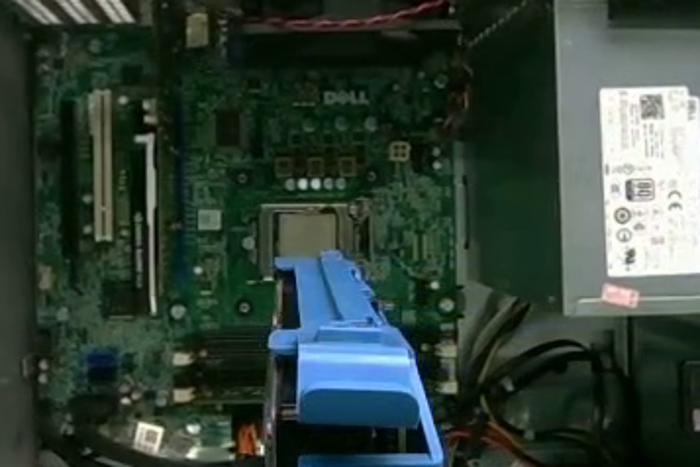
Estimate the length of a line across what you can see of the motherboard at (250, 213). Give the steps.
Real size ≈ 24.2 cm
Edge pixels: (37, 219), (453, 208)
Apparent size = √((453 - 37)² + (219 - 208)²) = 416 px
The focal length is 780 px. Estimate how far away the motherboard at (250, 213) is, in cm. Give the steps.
Distance = focal length · real size / apparent size = 780 · 24.2 / 416 = 45.4 cm
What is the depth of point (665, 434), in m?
0.423
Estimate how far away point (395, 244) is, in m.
0.455
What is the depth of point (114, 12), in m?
0.413
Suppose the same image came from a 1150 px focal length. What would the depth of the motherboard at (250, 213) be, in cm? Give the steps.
Distance = focal length · real size / apparent size = 1150 · 24.2 / 416 = 66.9 cm
